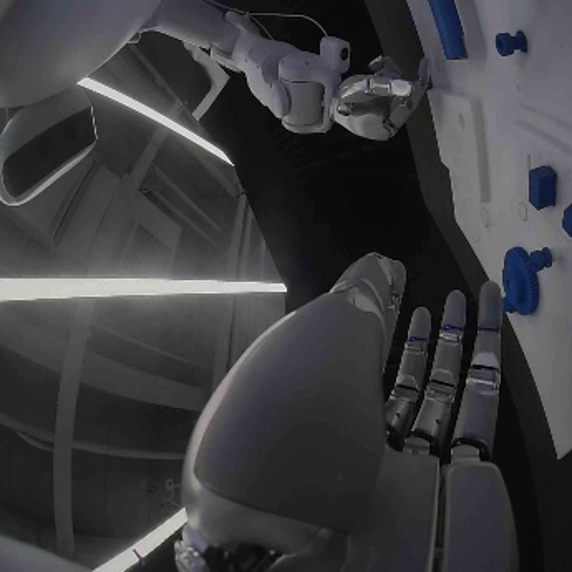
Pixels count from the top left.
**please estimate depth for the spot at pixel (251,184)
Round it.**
About 156 centimeters.

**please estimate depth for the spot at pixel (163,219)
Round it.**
About 212 centimeters.

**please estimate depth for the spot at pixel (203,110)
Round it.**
About 125 centimeters.

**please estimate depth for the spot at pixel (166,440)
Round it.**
About 187 centimeters.

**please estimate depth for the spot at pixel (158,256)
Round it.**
About 201 centimeters.

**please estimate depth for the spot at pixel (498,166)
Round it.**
About 15 centimeters.

